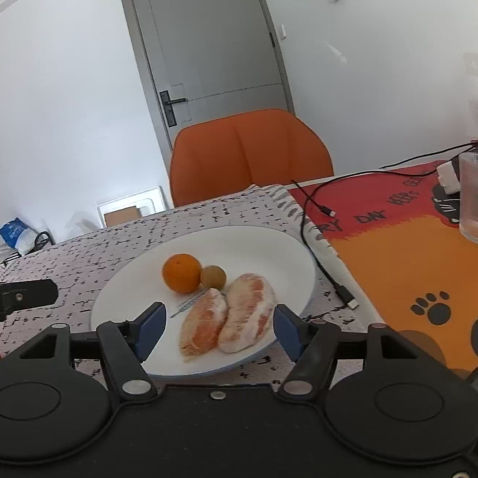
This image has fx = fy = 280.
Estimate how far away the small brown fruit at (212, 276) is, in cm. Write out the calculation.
True size ~ 2.5 cm
Endpoints: (200, 276), (226, 278)
Size in pixels = sqrt((226 - 200)**2 + (278 - 276)**2) = 26 px
Depth = focal length * true size / size in pixels = 280 * 2.5 / 26 = 26.9 cm
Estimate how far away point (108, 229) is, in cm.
55.5
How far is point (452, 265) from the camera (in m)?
0.217
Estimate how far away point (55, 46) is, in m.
1.233
